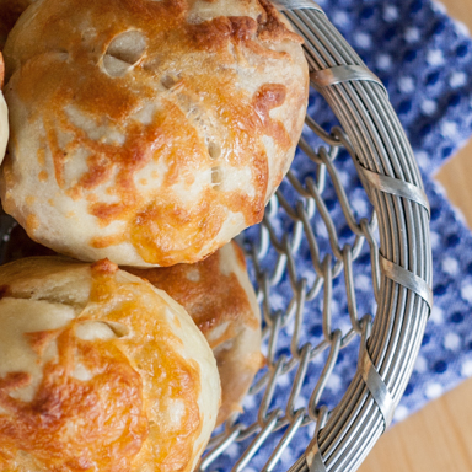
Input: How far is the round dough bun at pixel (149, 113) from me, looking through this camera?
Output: 325 millimetres.
